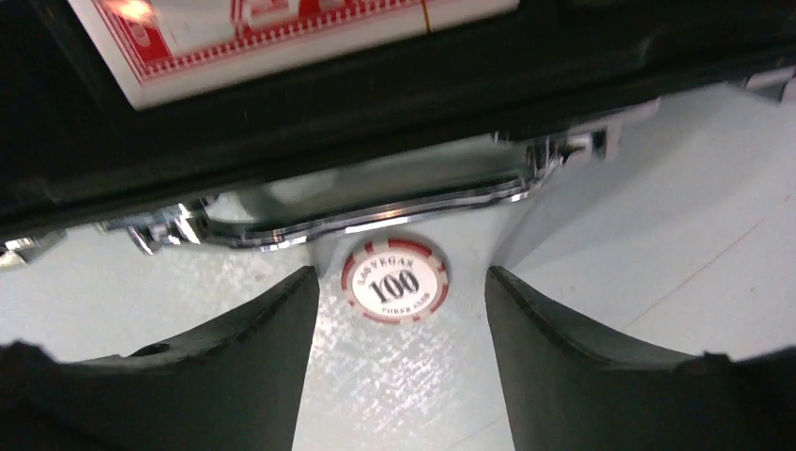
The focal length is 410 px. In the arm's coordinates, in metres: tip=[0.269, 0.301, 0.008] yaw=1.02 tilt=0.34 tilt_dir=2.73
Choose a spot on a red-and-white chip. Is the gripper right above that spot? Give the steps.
Red-and-white chip: at (393, 284)
Going straight down, the gripper lands at: (399, 271)
Error right in the picture ~ -0.002 m
Error up in the picture ~ -0.006 m
Picture right, in the arm's axes = (cos(yaw), sin(yaw)) = (cos(1.02), sin(1.02)) = (0.523, 0.852)
Picture up, in the arm's axes = (-sin(yaw), cos(yaw)) = (-0.852, 0.523)
Move = error right * picture right + error up * picture up = -0.002 * (0.523, 0.852) + (-0.006) * (-0.852, 0.523) = (0.004, -0.005) m
New position = tip + move = (0.269, 0.301) + (0.004, -0.005) = (0.273, 0.296) m
Length of the move = sqrt(0.004**2 + (-0.005)**2) = 0.006 m
Lined up (within 0.02 m)? 0.006 < 0.02, so yes
